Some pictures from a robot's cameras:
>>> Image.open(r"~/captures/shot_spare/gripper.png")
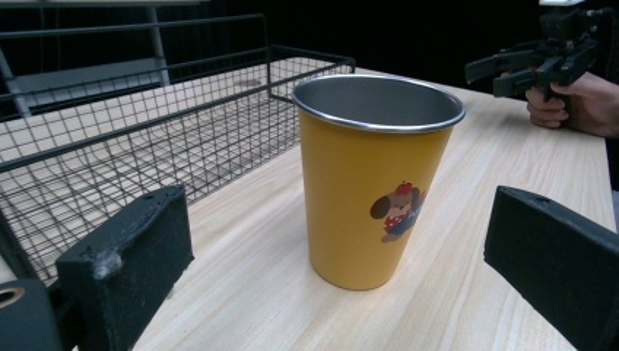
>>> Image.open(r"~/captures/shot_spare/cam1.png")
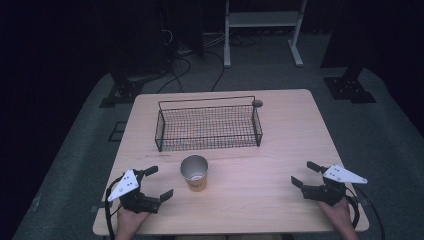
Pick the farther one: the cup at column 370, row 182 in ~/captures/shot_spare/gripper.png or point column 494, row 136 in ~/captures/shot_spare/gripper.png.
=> Point column 494, row 136 in ~/captures/shot_spare/gripper.png sits farther back.
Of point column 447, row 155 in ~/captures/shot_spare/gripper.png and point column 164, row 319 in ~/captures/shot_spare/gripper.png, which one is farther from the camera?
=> Point column 447, row 155 in ~/captures/shot_spare/gripper.png is the farther one.
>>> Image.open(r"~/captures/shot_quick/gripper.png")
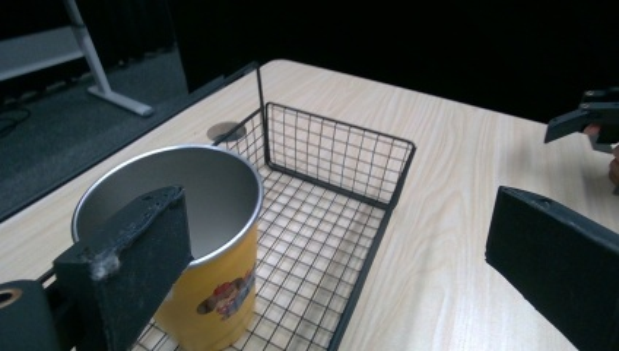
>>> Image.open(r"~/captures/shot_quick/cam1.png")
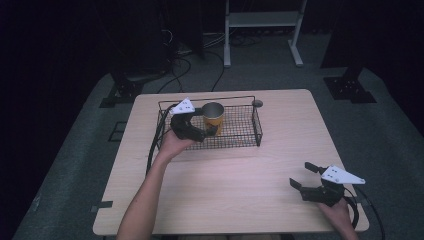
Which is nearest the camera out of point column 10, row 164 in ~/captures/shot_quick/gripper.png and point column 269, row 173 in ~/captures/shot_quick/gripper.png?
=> Point column 269, row 173 in ~/captures/shot_quick/gripper.png is the nearer one.
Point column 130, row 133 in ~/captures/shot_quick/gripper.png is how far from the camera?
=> I'd say 1.523m.
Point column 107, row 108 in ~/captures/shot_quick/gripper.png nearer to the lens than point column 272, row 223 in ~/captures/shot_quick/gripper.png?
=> no
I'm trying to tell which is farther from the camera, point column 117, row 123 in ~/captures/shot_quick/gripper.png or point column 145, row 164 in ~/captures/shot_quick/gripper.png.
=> Point column 117, row 123 in ~/captures/shot_quick/gripper.png, it's more distant.
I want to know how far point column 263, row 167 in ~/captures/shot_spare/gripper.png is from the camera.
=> Estimated at 0.321m.
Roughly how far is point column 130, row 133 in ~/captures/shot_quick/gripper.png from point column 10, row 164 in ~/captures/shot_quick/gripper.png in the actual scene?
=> That's roughly 0.472m.
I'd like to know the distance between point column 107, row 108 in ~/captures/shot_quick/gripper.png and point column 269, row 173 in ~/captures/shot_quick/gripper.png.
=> About 1.750m.
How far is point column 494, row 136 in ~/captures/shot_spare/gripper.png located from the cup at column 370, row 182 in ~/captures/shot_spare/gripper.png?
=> It's about 0.336m.
